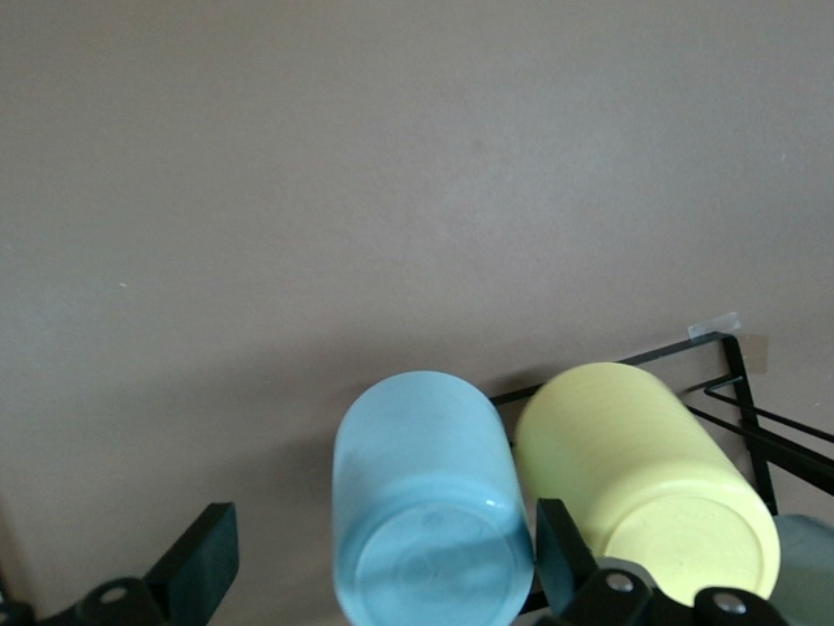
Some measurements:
The side offset from the fingertips to the light blue cup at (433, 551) works out to 14 millimetres to the right.
To line the gripper up with the light blue cup in its own frame, it must move 3 millimetres down.
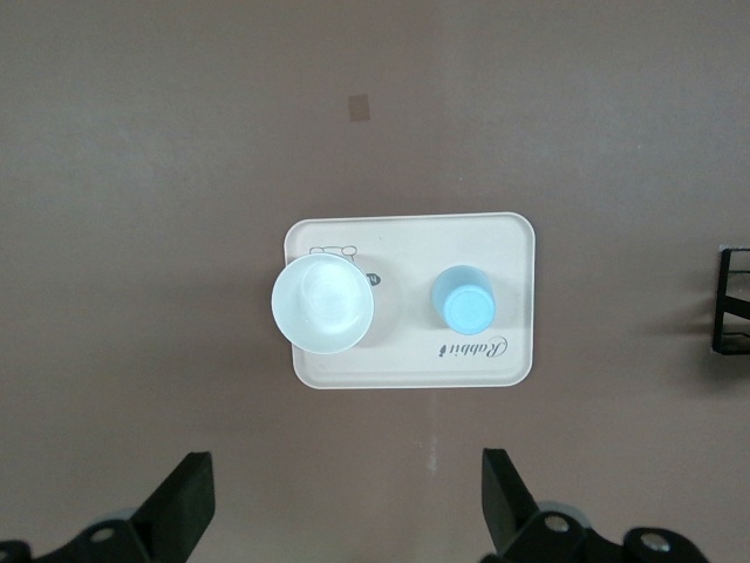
The side offset from the fingertips to the light blue cup works out to 93 millimetres to the right.
To line the gripper up with the light blue cup in its own frame, it must move 33 millimetres up.
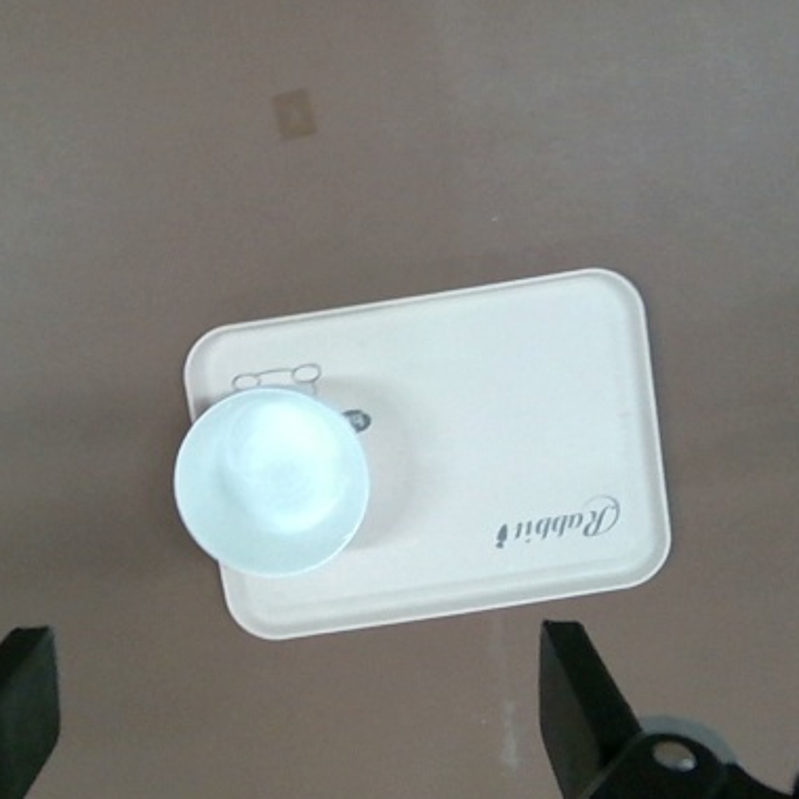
The side offset from the fingertips to the white bowl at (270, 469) works out to 45 millimetres to the left.
